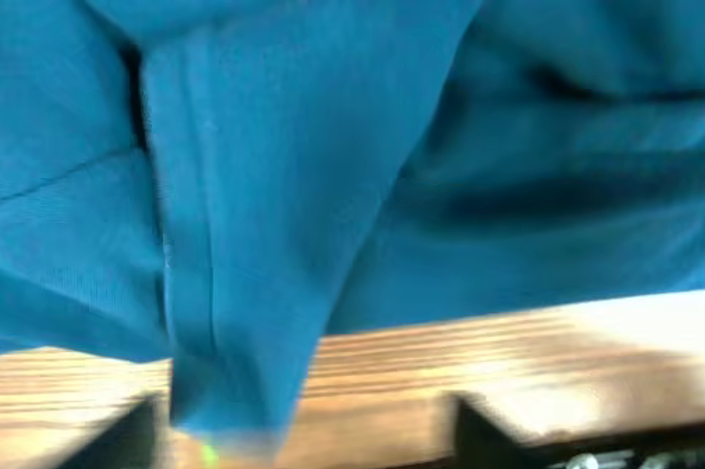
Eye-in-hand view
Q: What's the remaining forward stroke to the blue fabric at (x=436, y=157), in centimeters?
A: Estimated 14.1cm.
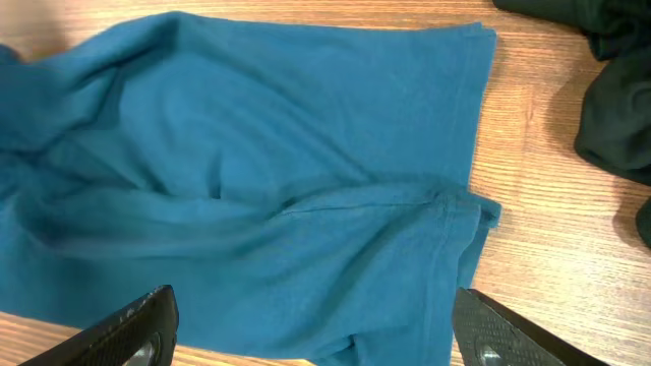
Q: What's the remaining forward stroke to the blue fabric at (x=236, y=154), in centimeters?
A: Estimated 21.7cm.
